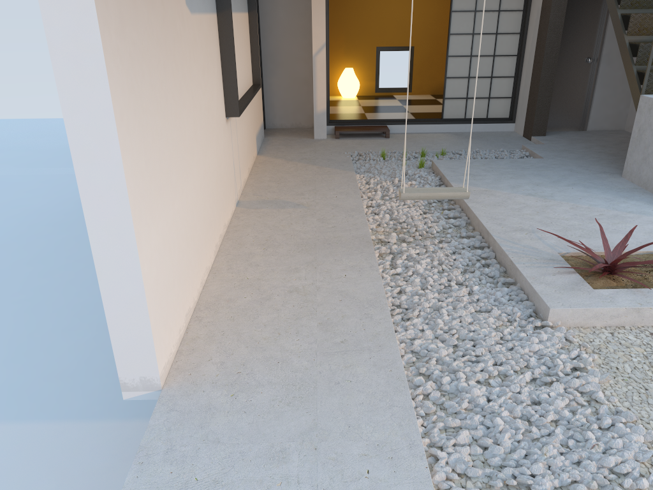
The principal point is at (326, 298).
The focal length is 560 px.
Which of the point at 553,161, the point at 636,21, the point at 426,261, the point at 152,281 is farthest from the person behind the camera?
the point at 553,161

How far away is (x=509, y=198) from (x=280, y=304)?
2530 mm

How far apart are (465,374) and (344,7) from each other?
862 cm

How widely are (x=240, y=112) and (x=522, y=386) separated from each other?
3051mm

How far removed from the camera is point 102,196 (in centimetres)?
207

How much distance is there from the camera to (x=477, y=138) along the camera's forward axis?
726cm

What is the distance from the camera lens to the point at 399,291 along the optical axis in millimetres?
3424

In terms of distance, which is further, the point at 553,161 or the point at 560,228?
the point at 553,161

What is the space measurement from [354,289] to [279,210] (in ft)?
5.32

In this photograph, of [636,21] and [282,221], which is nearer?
[282,221]

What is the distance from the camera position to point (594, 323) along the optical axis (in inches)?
119

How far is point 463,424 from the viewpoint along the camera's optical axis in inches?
90.2

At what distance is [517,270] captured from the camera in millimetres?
3446

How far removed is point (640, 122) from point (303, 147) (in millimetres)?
3600

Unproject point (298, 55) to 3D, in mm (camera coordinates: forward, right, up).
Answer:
(7596, -374, 3277)

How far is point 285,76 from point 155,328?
6205mm

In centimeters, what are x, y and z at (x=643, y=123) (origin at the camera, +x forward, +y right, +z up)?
(491, 277, 153)

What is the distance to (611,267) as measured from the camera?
11.0 feet

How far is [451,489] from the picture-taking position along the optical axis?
197 cm

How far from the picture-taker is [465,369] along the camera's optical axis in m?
2.60

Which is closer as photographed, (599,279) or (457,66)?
(599,279)

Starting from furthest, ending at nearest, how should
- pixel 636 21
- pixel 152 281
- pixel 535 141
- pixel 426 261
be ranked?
pixel 535 141 → pixel 636 21 → pixel 426 261 → pixel 152 281

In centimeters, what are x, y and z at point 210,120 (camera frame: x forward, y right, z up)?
(370, -76, 117)
